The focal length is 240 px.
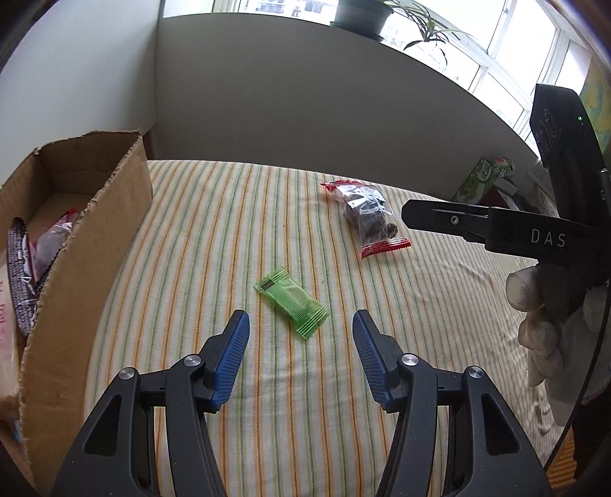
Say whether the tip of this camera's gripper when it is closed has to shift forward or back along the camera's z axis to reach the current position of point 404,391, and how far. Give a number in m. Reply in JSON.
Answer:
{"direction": "back", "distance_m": 0.067}

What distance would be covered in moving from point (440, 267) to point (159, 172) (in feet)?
0.965

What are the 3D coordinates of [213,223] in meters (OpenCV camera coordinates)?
(-0.067, -0.023, 0.171)

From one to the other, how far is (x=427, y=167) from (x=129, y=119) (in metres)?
0.904

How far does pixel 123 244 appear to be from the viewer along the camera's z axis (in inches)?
5.15

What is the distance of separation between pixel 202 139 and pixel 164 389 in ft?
2.223

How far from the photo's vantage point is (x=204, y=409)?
62mm

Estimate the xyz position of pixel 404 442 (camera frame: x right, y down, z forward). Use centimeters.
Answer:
(2.6, 4.7, 4.0)

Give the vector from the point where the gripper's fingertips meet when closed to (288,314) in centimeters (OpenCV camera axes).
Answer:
(-0.7, 0.2, 1.1)

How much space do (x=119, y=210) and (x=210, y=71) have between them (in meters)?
0.532

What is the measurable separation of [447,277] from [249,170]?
223mm

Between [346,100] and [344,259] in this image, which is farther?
[346,100]

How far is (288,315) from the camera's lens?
0.472ft

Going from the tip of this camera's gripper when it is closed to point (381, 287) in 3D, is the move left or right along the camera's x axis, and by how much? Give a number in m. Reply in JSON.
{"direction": "right", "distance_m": 0.063}

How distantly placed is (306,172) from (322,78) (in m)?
0.429

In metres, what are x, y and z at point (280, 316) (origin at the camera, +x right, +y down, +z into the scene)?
(-0.013, 0.039, 0.143)

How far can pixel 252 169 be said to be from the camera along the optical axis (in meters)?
0.221

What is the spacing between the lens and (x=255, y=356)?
4.93 inches

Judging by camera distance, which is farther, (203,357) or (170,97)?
(170,97)

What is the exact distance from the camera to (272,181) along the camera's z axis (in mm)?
216

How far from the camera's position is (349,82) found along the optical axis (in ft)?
1.571

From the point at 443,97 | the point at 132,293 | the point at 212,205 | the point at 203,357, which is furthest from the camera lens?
the point at 443,97

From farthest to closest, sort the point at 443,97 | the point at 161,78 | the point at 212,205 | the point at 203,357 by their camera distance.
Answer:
1. the point at 443,97
2. the point at 161,78
3. the point at 212,205
4. the point at 203,357

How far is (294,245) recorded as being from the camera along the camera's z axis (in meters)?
0.178

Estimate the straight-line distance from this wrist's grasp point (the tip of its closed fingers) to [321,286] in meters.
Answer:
0.038

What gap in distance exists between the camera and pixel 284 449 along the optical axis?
94 millimetres
